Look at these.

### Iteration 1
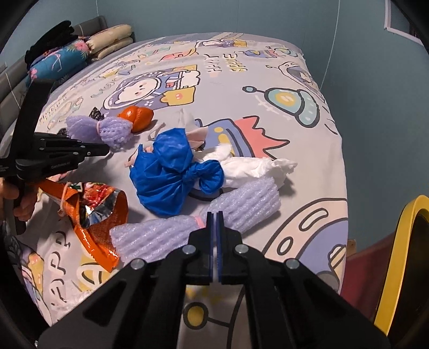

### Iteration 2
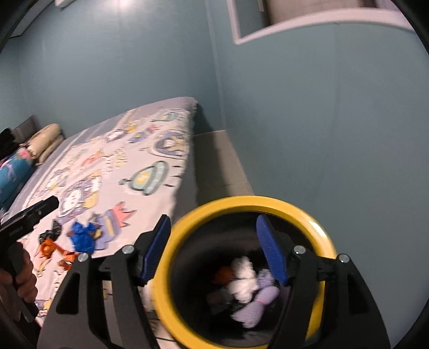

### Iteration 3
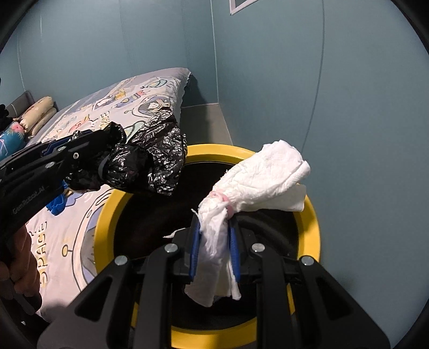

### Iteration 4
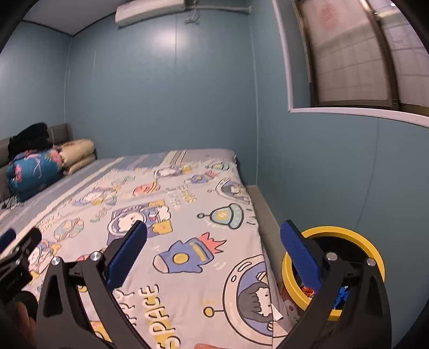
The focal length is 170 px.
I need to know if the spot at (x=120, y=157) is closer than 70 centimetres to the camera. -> No
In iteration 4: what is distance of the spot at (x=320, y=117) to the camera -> 58.3 centimetres
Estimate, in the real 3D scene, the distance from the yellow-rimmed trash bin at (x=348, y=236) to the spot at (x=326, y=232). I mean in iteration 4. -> 7.3 centimetres
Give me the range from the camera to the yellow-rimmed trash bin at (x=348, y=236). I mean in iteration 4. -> 30.8 centimetres
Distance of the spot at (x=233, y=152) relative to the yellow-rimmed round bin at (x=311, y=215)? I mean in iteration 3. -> 14.4 centimetres
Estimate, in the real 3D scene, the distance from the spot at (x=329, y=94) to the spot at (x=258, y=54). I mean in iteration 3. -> 33.5 centimetres
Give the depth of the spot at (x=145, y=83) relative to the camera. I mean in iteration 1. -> 36.9 centimetres
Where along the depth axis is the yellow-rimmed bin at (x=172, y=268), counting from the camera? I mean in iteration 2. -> 21.6 centimetres
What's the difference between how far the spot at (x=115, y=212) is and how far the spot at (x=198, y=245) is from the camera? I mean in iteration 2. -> 11.0 centimetres
